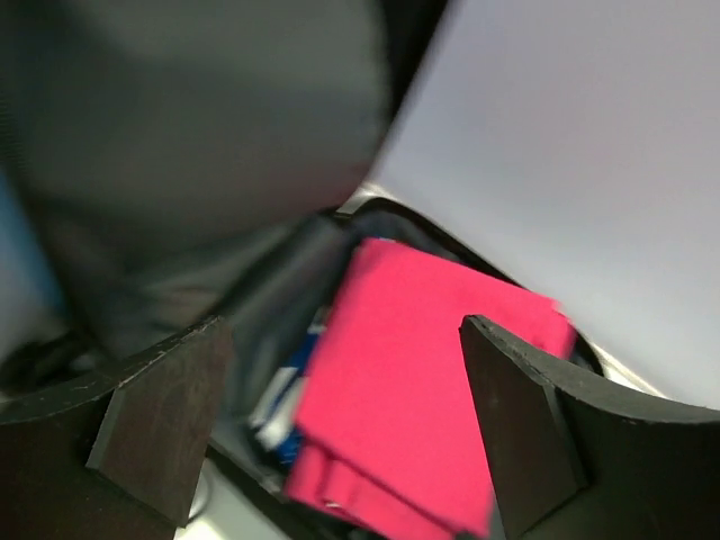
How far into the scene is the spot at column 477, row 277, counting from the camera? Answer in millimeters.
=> Around 561 mm.
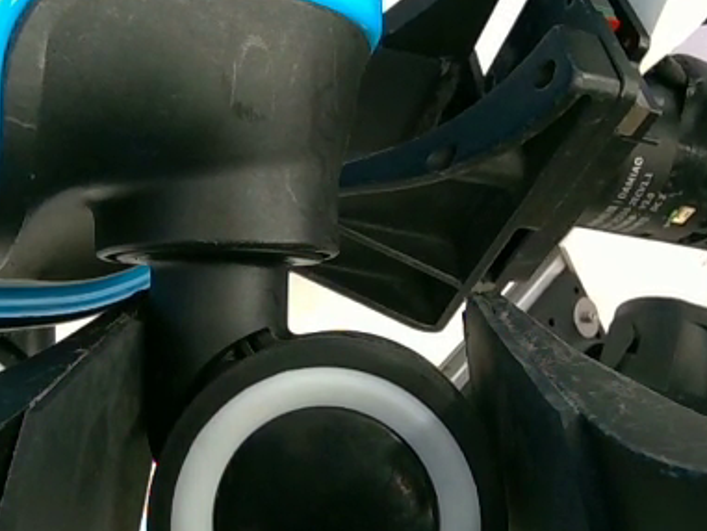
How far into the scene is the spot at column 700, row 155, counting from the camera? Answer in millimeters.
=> Around 205 mm.
